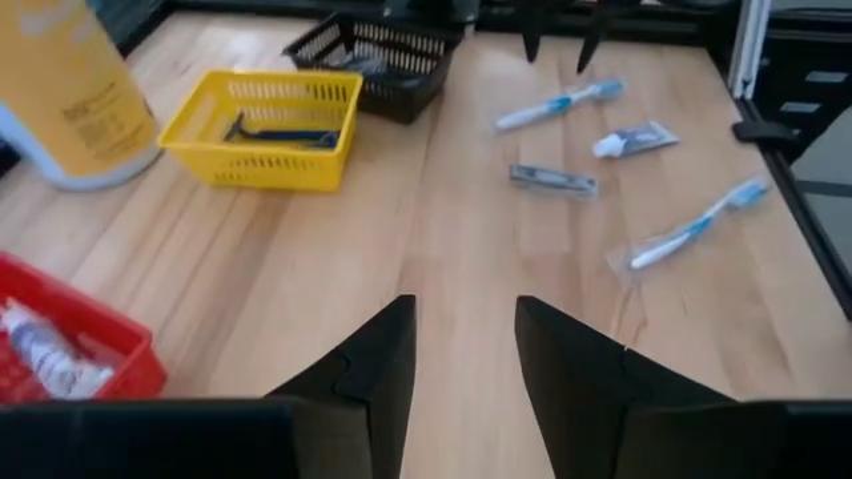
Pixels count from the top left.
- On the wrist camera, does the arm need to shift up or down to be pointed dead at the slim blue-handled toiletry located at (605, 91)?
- Move up in the image.
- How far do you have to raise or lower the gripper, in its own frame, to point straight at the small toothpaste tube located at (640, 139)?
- Just 0.4 inches up.
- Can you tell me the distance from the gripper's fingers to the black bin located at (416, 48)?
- Something like 17.4 inches.
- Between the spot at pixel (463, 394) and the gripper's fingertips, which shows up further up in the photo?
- In the photo, the gripper's fingertips appear further up.
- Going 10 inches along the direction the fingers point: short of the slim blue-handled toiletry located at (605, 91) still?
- yes
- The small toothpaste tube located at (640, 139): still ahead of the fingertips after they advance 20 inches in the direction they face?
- no
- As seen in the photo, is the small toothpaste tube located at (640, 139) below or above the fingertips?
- In the photo, the small toothpaste tube located at (640, 139) is above the fingertips.
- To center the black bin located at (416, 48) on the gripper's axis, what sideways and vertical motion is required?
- It's 1.1 inches left and 3.8 inches up in the gripper's frame.
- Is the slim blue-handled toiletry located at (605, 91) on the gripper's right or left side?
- Right, no doubt.
